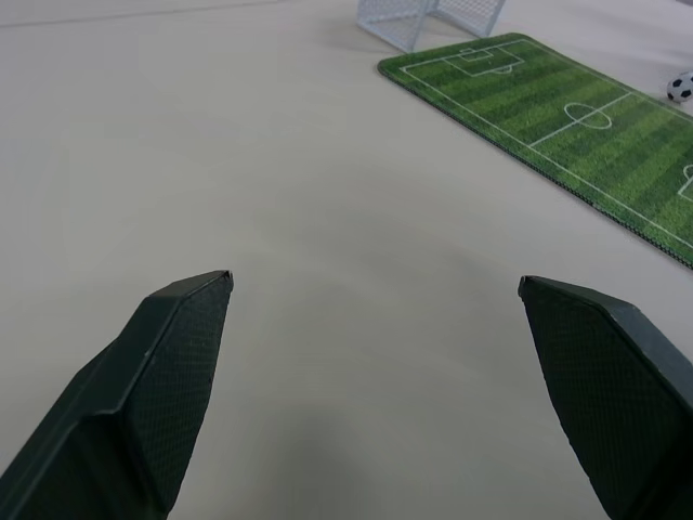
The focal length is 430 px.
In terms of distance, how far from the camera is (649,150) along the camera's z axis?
27.4 centimetres

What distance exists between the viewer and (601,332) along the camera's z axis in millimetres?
70

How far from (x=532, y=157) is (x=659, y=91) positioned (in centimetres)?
21.4

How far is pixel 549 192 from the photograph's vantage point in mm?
223

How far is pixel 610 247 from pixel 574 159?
0.234 ft

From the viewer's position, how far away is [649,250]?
202mm

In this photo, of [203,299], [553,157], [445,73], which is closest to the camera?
[203,299]

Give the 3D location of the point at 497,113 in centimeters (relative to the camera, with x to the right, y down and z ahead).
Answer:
(9.7, -9.4, 27.1)

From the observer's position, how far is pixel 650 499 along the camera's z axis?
0.061 metres

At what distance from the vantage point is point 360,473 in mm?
104

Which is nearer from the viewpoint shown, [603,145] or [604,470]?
[604,470]

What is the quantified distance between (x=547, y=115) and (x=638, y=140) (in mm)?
62

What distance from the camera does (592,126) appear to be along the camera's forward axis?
284mm

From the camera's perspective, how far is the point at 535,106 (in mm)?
288

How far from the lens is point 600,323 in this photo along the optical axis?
0.071m

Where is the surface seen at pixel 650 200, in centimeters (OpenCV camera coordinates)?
(16.5, -3.3, 22.9)

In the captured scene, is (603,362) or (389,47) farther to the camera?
(389,47)

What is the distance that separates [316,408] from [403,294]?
54 mm

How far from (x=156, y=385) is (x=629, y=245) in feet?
0.710

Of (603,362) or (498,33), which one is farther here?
(498,33)

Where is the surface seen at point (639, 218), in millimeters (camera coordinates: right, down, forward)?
(150, -22, 215)

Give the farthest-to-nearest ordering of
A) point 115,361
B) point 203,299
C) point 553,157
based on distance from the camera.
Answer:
point 553,157, point 203,299, point 115,361

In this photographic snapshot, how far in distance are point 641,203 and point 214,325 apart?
236 millimetres
